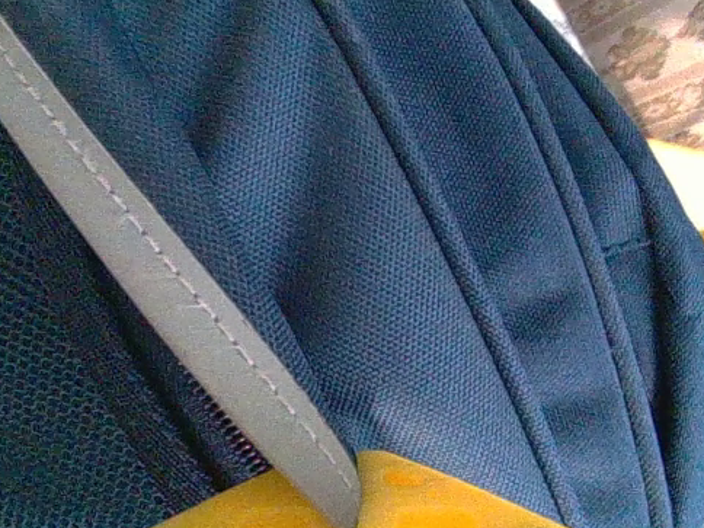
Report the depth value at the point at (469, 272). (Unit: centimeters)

approx. 11.5 centimeters

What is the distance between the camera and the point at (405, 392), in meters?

approx. 0.099 meters

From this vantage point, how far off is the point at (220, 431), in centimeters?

approx. 7.7 centimeters

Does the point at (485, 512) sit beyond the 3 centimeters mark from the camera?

yep

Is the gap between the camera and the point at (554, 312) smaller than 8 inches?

yep

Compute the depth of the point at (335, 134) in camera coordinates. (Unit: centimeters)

approx. 10.7 centimeters

